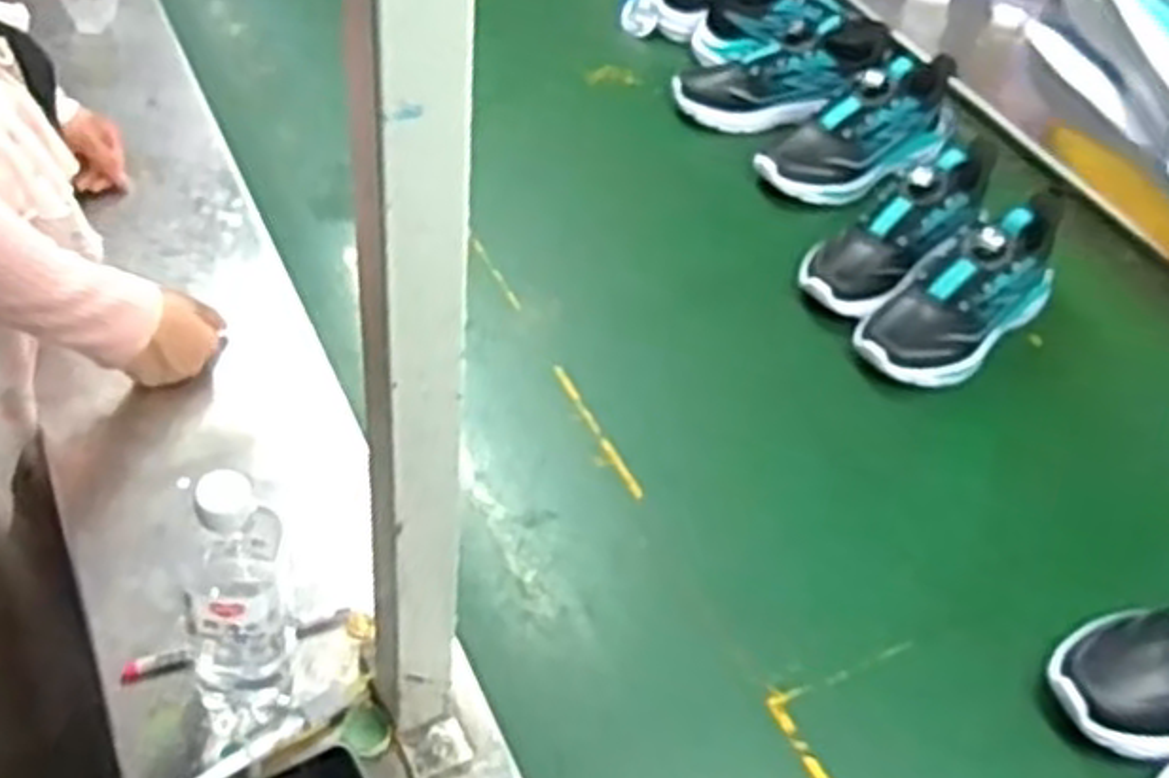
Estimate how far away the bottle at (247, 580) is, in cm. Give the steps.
Endpoints: (223, 469), (247, 691)
Real span ≈ 14.0 cm
Span in pixels = sqrt((247 - 223)^2 + (691 - 469)^2) = 223 px
Focal length ≈ 1240 px
Distance = focal length * real span / span in pixels = 1240 * 14.0 / 223 = 77.8 cm
